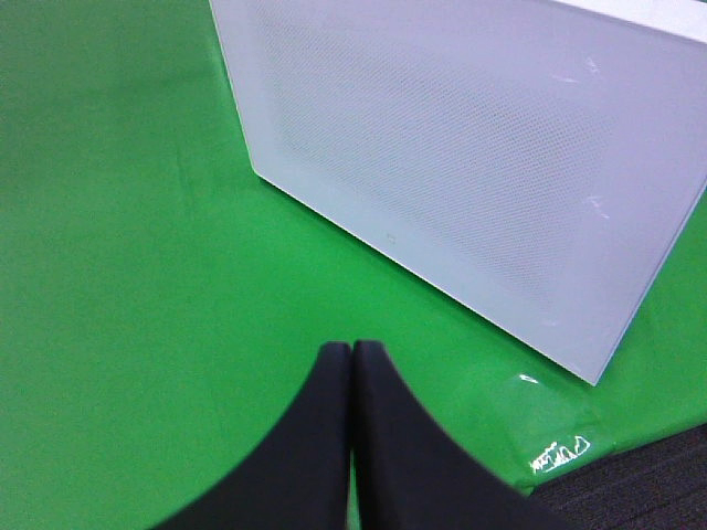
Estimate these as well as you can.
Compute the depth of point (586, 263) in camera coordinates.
Roughly 299 mm.
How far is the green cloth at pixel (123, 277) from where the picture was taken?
464 mm.
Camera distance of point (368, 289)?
435 mm.
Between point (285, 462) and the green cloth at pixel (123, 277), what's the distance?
432 mm or so.
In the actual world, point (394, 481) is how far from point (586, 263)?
approx 261 mm
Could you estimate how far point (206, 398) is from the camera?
It's about 385 mm away.
